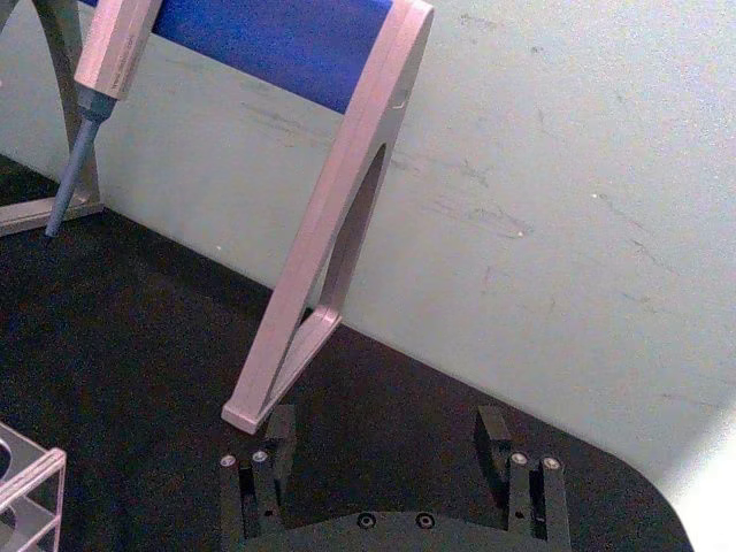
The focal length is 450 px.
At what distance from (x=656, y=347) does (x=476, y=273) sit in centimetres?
16.1

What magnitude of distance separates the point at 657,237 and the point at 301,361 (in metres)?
0.30

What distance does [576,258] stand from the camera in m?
0.37

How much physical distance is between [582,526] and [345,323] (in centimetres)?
25.5

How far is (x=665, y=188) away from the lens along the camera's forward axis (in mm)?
339

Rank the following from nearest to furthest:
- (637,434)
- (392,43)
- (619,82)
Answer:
(392,43) → (619,82) → (637,434)

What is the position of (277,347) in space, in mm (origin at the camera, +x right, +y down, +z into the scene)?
(-55, 45, 284)

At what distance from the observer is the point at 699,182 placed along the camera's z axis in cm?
33.1

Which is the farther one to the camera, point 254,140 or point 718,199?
point 254,140

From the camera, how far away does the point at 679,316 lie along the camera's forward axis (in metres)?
0.37

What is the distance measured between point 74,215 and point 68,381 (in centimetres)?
22.6

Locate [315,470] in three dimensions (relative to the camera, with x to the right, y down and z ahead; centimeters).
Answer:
(-3.2, 12.4, 28.8)

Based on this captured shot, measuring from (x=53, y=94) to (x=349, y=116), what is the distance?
1.299ft

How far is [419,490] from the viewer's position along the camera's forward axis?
30.3cm

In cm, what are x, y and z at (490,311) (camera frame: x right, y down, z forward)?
(11.3, 3.1, 40.8)

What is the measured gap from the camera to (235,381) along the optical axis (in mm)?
332

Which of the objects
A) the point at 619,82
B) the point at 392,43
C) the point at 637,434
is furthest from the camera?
the point at 637,434

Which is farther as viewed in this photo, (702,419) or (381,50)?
(702,419)

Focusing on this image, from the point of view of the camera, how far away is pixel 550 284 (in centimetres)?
38.6

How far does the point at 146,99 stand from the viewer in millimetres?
438

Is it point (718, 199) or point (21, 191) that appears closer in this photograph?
point (718, 199)

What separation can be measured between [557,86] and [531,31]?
0.04 meters

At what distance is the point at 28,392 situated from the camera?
0.27 m
